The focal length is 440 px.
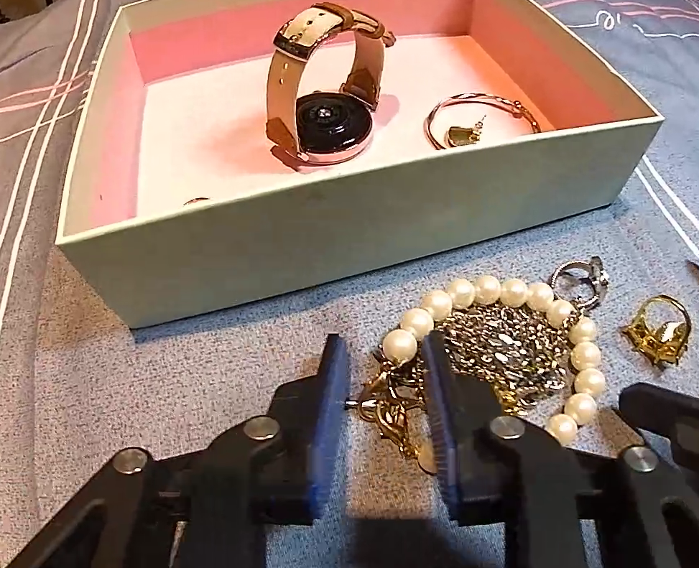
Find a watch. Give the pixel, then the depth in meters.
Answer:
[325,94], 0.184 meters

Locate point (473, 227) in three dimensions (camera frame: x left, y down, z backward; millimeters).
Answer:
(-42, -19, -143)

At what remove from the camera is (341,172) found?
0.104 metres

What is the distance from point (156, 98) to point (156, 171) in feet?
0.184

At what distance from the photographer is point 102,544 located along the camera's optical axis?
0.052 m

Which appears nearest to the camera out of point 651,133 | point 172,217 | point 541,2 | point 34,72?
point 172,217

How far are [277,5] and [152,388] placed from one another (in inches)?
7.35

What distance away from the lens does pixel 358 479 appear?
4.39 inches

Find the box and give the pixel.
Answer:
(358, 245)

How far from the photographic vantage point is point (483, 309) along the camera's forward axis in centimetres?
13.6

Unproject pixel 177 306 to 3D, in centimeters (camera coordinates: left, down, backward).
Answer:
(5.4, 0.8, -13.1)

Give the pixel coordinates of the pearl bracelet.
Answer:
(530,324)

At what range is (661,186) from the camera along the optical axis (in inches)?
6.78

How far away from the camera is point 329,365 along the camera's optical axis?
10.8 cm

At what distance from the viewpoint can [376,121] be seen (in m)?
0.188

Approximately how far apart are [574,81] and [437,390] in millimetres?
152

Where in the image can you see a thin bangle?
(483, 115)

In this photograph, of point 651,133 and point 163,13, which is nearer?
point 651,133

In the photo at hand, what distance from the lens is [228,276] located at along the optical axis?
0.125 m

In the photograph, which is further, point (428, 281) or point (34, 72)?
point (34, 72)
